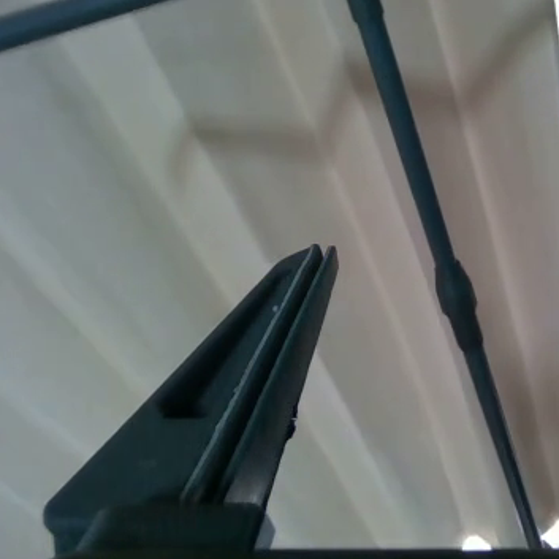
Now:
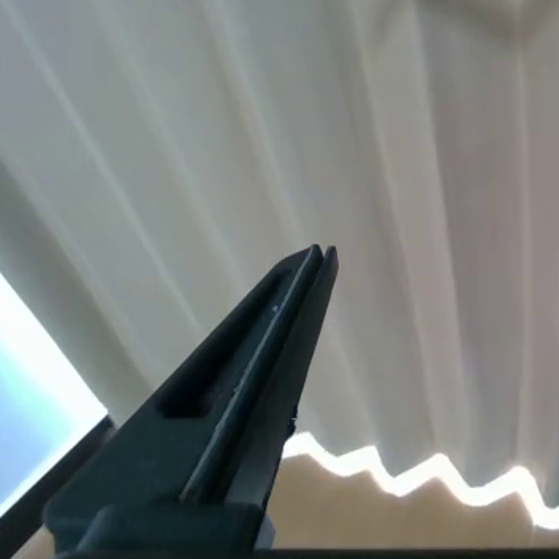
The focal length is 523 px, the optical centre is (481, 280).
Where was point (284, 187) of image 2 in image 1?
[123, 357]
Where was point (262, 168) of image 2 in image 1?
[91, 344]
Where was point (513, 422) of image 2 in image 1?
[447, 499]
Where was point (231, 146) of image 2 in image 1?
[47, 331]
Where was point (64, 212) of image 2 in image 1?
out of view
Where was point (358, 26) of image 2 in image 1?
[154, 179]
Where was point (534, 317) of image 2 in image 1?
[430, 395]
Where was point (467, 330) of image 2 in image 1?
[369, 432]
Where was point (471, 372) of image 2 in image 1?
[387, 470]
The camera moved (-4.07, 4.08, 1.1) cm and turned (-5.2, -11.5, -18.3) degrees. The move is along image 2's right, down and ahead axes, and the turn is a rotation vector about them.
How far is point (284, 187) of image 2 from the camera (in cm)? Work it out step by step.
In image 1: (123, 357)
Lens distortion: small
Without the rotation = (123, 357) rotated by (5.2, 11.5, 18.3) degrees = (261, 216)
Shift in y = 216 - 187 = 29 px
Pixels from centre = 216 - 280 = -64 px
Depth = (focal length * move down - pixels from centre * move ahead) / shift = (523 * 4.08 - (-64) * 1.1) / 29 = (2133.84 - (-70.4)) / 29 = 2204.24 / 29 = 76.0 cm
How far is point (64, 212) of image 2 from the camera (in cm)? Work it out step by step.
In image 1: out of view, so can't triangulate
Depth by eye ~ 95.6 cm
